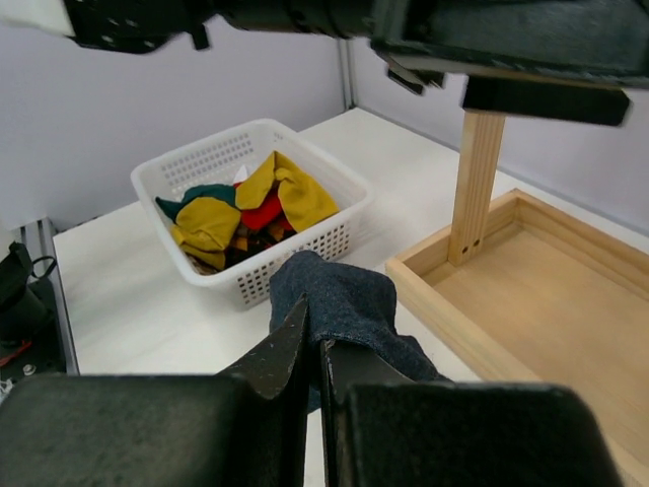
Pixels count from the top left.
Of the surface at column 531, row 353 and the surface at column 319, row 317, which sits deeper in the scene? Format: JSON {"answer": "surface at column 531, row 353"}
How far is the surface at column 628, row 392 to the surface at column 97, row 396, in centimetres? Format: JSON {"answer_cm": 48.4}
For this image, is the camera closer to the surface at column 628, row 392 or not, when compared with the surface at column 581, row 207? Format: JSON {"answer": true}
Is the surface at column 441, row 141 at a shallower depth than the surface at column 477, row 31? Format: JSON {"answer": false}
